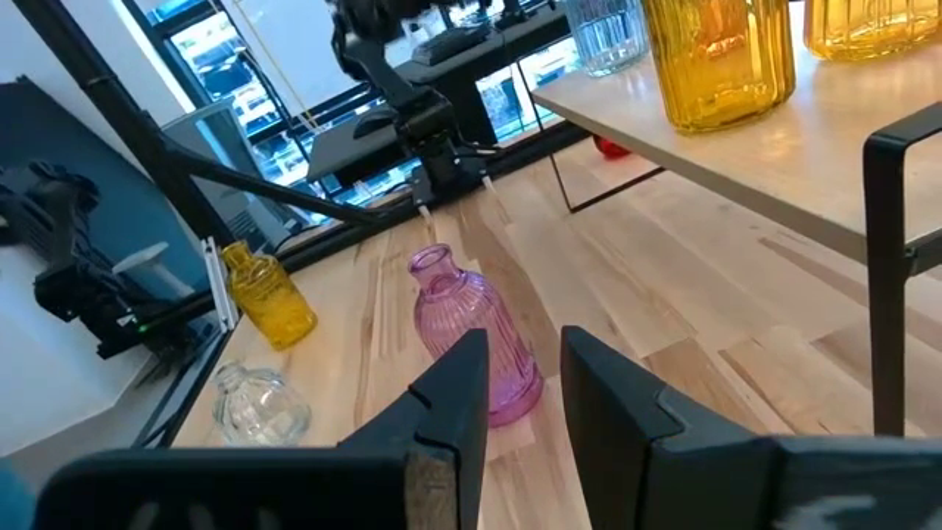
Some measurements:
Input: Sweeping across the image from its left edge, which of the yellow bottle at [262, 289] or the ribbed pink vase would the gripper draw level with first?
Output: the yellow bottle
Input: If the gripper drifted off the ribbed pink vase and ended up over the yellow bottle at [262, 289], which way did it drift, right or left?
Output: left
Input: Suppose you skip the yellow bottle at [262, 289] except when it is nearer the camera than the ribbed pink vase. Do you skip the yellow bottle at [262, 289]?
Output: yes
